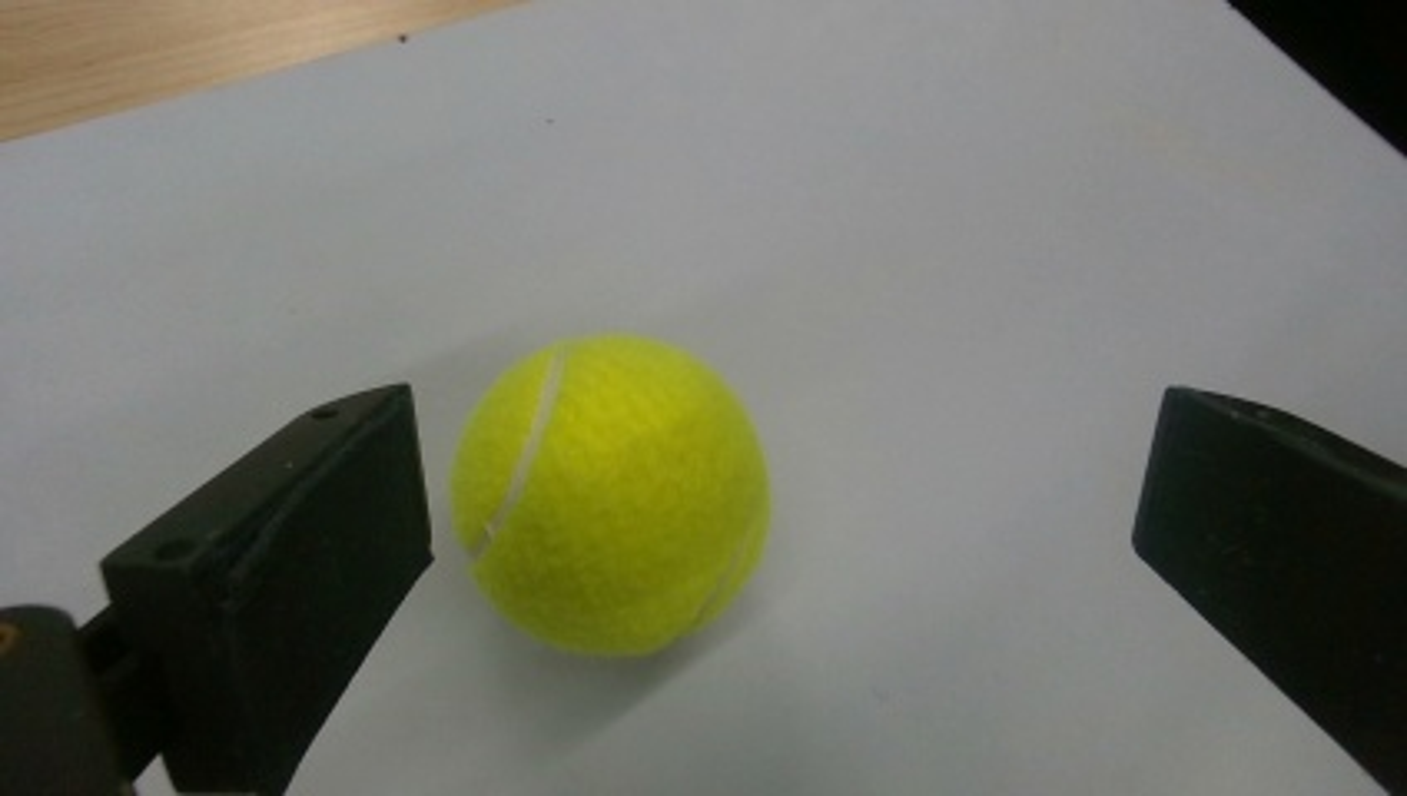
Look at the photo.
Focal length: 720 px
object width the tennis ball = 2.4 in
